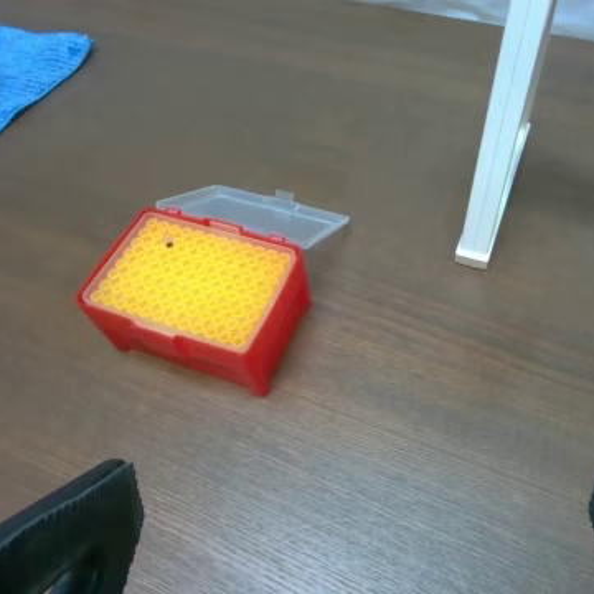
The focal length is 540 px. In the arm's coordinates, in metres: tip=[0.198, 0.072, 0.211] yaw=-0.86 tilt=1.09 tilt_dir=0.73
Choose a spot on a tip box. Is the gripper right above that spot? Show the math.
Tip box: at (195, 301)
Spot straight below the gripper: below the image
Gap right in the image ≈ -0.114 m
Gap up in the image ≈ 0.155 m
Image right, in the arm's axes = (cos(yaw), sin(yaw)) = (cos(-0.86), sin(-0.86)) = (0.652, -0.758)
Image up, in the arm's axes = (-sin(yaw), cos(yaw)) = (0.758, 0.652)
Move = gap right × image right + gap up × image up = -0.114 × (0.652, -0.758) + 0.155 × (0.758, 0.652) = (0.043, 0.187) m
Goal = tip + move = (0.198, 0.072) + (0.043, 0.187) = (0.241, 0.259) m
Distance to move = √(0.043² + 0.187²) = 0.192 m
Lined up (within 0.02 m)? 0.192 ≥ 0.02, so no
